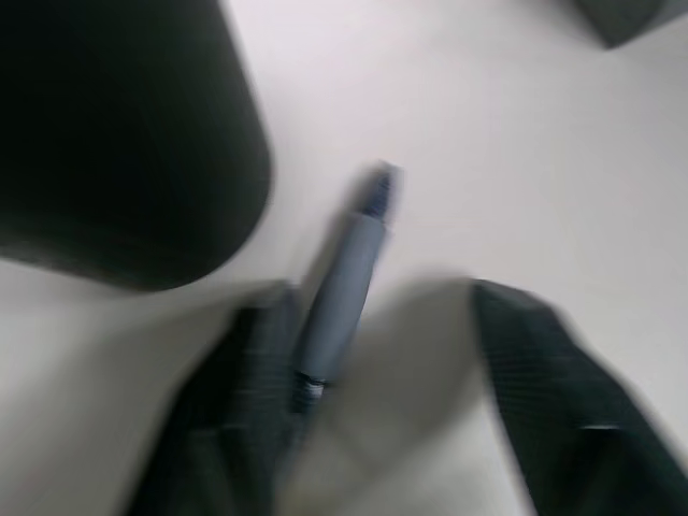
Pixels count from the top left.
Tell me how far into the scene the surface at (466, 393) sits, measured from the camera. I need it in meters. The estimated depth of the surface at (466, 393) from the camera is 0.094m.
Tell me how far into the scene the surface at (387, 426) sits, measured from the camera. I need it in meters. The estimated depth of the surface at (387, 426) from the camera is 0.093m.
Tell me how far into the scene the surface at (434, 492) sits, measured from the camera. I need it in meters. The estimated depth of the surface at (434, 492) from the camera is 0.088m.
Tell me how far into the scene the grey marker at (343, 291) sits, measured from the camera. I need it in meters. The estimated depth of the grey marker at (343, 291) from the camera is 0.098m.
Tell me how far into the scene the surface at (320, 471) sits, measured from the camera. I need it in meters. The estimated depth of the surface at (320, 471) from the camera is 0.091m.
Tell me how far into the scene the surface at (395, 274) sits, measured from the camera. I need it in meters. The estimated depth of the surface at (395, 274) from the camera is 0.104m.
